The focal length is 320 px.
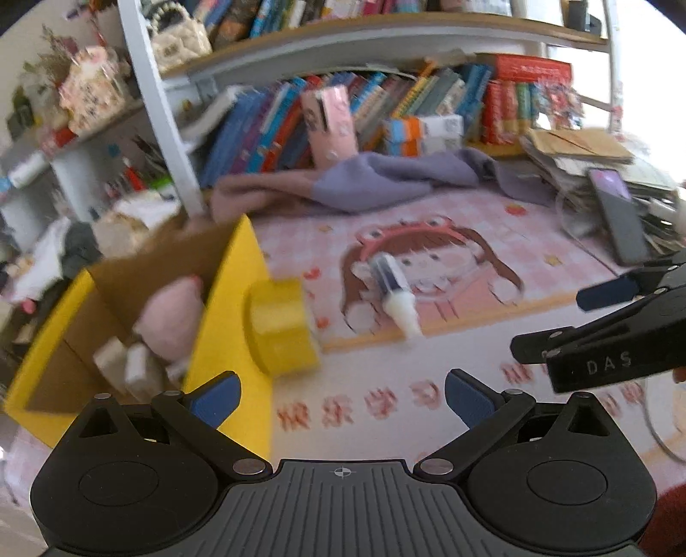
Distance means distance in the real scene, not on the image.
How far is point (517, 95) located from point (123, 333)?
0.893 metres

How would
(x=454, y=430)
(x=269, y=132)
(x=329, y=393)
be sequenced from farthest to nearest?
1. (x=269, y=132)
2. (x=329, y=393)
3. (x=454, y=430)

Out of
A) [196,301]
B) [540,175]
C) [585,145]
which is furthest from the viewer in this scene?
[540,175]

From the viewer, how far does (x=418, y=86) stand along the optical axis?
51.2cm

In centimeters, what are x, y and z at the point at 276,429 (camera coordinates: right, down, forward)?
(-5.7, 11.2, 24.7)

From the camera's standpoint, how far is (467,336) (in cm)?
28.6

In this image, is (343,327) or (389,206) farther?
(389,206)

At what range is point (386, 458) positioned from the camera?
21.5 cm

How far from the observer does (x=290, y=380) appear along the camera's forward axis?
28.4 centimetres

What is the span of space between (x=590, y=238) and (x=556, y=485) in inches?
18.02

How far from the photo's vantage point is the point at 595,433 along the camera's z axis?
64 millimetres

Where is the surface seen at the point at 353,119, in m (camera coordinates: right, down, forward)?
(0.018, -0.350, 0.566)

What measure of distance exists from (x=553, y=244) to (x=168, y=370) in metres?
0.487

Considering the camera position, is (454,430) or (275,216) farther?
(275,216)

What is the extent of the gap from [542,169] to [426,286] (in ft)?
1.231

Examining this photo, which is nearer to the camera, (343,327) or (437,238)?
(343,327)

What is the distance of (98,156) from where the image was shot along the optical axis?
69.2 centimetres

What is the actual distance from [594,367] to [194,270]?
350mm

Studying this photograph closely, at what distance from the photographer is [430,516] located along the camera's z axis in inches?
1.78

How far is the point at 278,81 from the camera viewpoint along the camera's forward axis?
519 mm

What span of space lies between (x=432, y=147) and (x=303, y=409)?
1.696ft

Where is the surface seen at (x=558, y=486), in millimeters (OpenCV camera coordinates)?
(43, 38, 45)

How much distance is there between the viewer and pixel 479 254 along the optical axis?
37.5cm
